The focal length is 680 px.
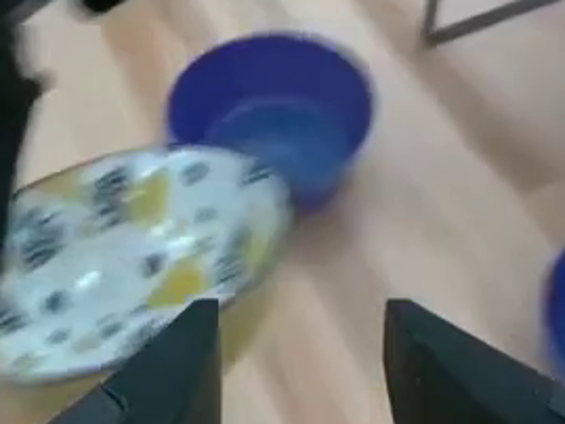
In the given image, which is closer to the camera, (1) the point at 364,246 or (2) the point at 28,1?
(2) the point at 28,1

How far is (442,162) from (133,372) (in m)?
0.35

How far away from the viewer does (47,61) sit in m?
0.48

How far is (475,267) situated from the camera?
0.37 meters

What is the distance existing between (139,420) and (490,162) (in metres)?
0.37

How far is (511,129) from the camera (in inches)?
16.57

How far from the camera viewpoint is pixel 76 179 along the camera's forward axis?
0.825ft

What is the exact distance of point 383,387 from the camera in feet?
1.09

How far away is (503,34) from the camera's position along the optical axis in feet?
1.54

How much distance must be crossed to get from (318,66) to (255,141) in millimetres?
60

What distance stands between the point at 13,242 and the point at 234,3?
0.32 m

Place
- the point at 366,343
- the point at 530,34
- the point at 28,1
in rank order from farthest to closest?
1. the point at 530,34
2. the point at 366,343
3. the point at 28,1

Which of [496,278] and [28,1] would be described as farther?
[496,278]

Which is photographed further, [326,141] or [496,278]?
[326,141]

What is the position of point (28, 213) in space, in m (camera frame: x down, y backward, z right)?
(0.000, -0.245, -0.094)

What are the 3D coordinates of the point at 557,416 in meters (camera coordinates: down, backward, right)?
(0.020, -0.069, 0.027)

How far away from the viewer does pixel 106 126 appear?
1.438 ft

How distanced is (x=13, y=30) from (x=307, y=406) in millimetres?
213

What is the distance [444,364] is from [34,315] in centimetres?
18.4

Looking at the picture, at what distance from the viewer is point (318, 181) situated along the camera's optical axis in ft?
1.19

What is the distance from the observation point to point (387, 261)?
37.1 centimetres

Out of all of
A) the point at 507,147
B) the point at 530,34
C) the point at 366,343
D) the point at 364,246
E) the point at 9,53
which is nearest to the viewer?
the point at 9,53

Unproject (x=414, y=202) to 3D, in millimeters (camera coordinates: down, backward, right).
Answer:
(-5, -393, 74)
